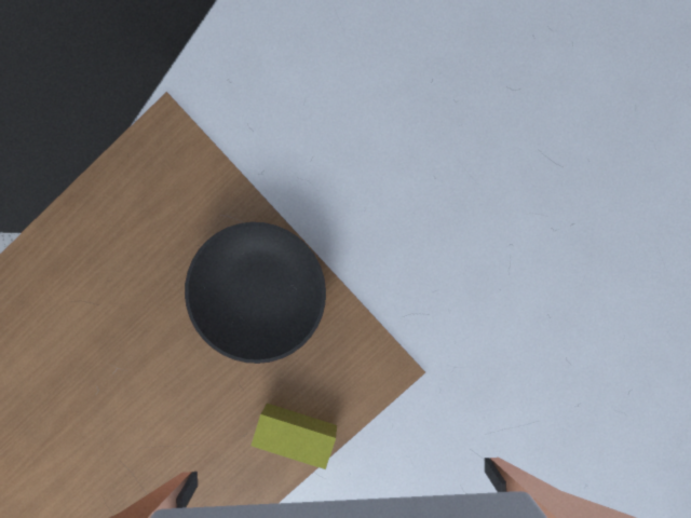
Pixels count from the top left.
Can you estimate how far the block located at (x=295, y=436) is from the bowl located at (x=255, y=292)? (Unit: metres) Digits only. 0.119
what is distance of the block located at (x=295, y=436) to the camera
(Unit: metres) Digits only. 0.341
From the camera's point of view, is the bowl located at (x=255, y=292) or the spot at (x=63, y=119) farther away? spot at (x=63, y=119)
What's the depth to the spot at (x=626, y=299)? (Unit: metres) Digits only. 0.353
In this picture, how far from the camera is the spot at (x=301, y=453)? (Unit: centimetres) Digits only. 34.2
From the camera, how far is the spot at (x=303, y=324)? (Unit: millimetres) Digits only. 346
